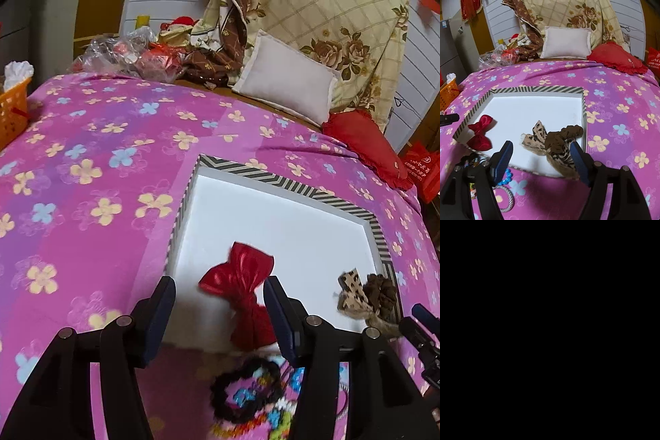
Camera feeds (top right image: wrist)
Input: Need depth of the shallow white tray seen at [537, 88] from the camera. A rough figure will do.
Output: 12 inches
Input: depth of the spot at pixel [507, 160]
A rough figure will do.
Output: 3 inches
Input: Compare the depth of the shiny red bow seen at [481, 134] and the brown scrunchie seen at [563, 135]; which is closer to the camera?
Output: the brown scrunchie
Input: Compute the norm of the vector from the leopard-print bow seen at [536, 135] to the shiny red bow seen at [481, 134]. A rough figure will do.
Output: 6 inches
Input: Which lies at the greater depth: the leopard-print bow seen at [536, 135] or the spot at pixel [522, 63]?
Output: the spot at pixel [522, 63]
